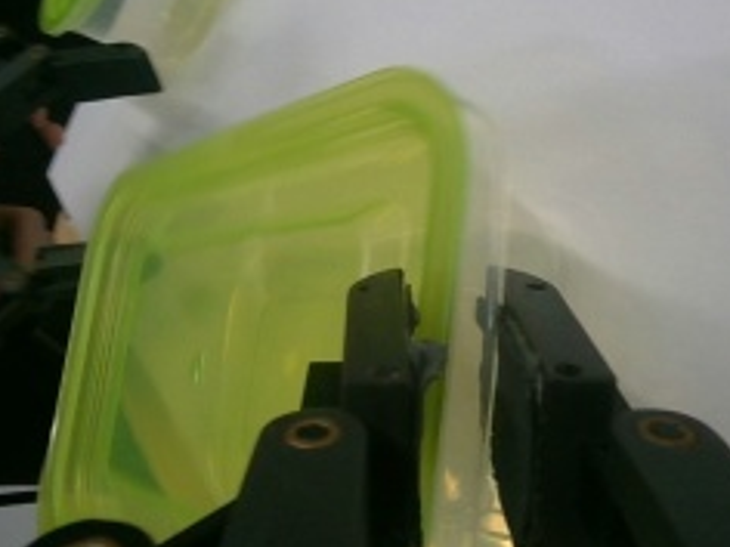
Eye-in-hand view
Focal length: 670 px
For this image, determine the depth of the spot at pixel (x=666, y=446). (in mm) No need to be exact.
66 millimeters.
What is the depth value of the spot at pixel (x=97, y=140) in mm? No need to be exact.
418 millimeters.
Give me the direct distance from the spot at pixel (x=273, y=480) to the spot at pixel (x=134, y=100). (in mm) No need to be exact.
366 millimeters.
What's the distance from my viewpoint to the spot at pixel (x=644, y=84) in mm? No need to be exact.
144 millimeters.
Is the spot at pixel (x=273, y=480) or is the spot at pixel (x=134, y=100) the farther one from the camera?
The spot at pixel (x=134, y=100).
Please estimate how far the spot at pixel (x=97, y=140) lies from the spot at pixel (x=549, y=412). (in mm) No need to be exact.
402 millimeters.
